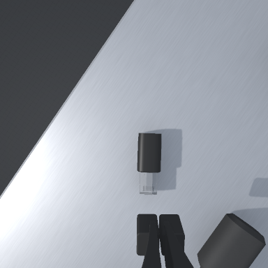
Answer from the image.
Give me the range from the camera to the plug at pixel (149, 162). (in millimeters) Depth: 159mm.
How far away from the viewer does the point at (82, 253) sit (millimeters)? The depth is 175mm.
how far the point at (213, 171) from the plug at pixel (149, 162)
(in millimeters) Around 47mm.
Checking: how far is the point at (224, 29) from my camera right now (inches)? 6.6in.
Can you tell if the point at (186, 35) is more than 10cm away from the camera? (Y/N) Y
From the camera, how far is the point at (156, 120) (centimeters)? I'd say 17.1cm.
